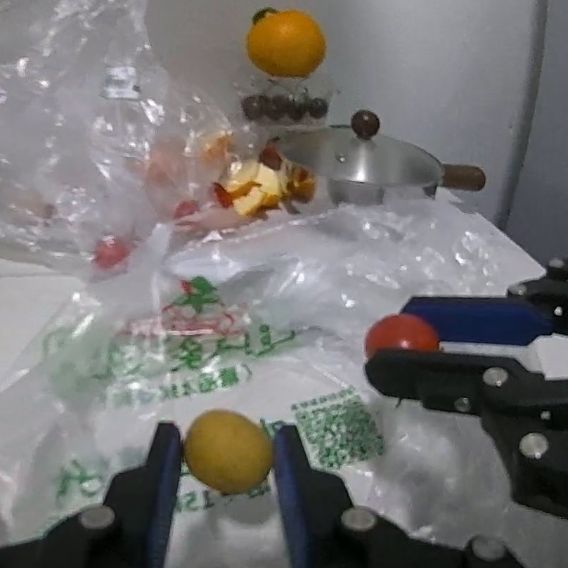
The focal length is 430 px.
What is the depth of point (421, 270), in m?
0.22
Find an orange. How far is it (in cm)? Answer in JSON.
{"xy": [285, 43], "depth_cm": 41.5}
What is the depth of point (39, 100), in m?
0.27
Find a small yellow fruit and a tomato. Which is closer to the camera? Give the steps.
Small yellow fruit: pixel (228, 460), depth: about 11.6 cm
Tomato: pixel (401, 335), depth: about 14.4 cm
Compare the depths: 11.6 < 14.4
Closer: small yellow fruit
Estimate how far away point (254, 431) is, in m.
0.12
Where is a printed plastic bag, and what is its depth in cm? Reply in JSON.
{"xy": [185, 348], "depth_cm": 26.3}
